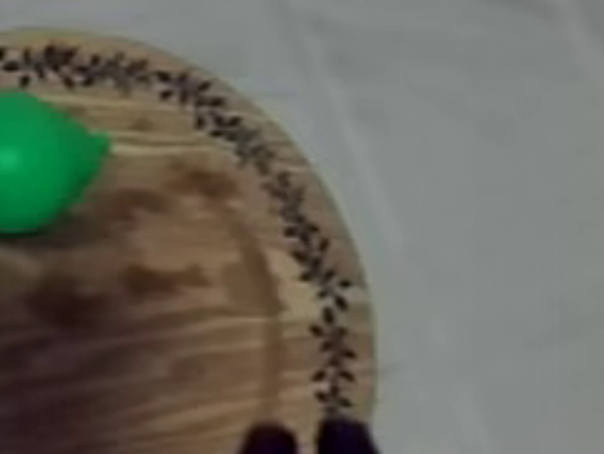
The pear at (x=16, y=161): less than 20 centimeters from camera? nope
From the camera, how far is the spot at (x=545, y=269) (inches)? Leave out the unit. 21.7
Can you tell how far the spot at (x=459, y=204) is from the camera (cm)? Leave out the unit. 54.5
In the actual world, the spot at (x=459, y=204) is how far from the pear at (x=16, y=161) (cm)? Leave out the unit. 25.2
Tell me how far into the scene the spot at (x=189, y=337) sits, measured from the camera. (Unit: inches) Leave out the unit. 18.4
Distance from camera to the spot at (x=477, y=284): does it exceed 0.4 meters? yep
